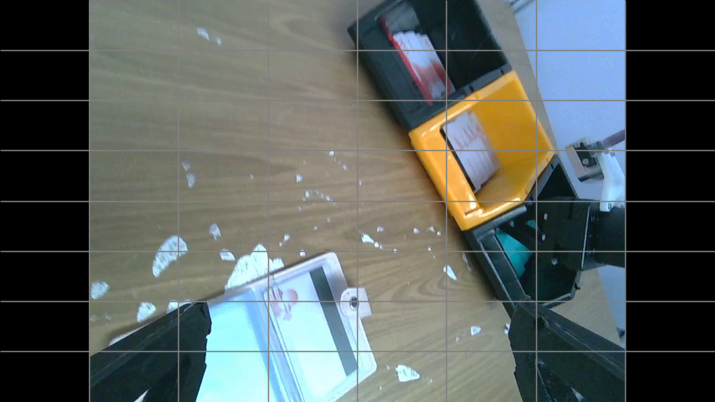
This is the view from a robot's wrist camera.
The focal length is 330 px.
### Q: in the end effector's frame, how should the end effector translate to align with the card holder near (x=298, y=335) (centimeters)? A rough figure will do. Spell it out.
Left: four centimetres and down: twelve centimetres.

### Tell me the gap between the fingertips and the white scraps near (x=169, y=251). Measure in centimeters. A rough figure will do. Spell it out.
Seventeen centimetres.

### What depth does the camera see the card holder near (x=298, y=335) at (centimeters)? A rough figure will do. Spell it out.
Twenty-four centimetres.

